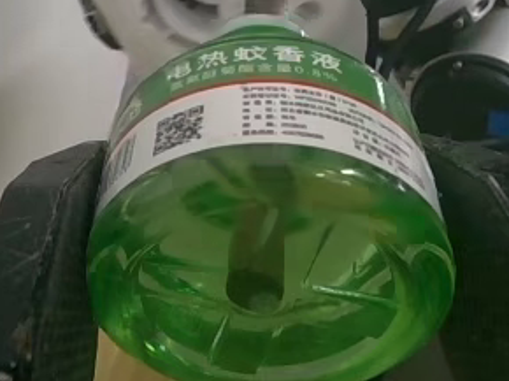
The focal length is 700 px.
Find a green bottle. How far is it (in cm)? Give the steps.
Pixel: (272, 260)
Edges: (89, 253), (428, 168)
Size in the image = sqrt((428 - 89)^2 + (253 - 168)^2) = 349 px
Real size ≈ 3.9 cm
Distance = focal length * real size / size in the image = 700 * 3.9 / 349 = 7.8 cm
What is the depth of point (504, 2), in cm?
31.4
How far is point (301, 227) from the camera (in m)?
0.075
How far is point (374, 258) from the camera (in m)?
0.077
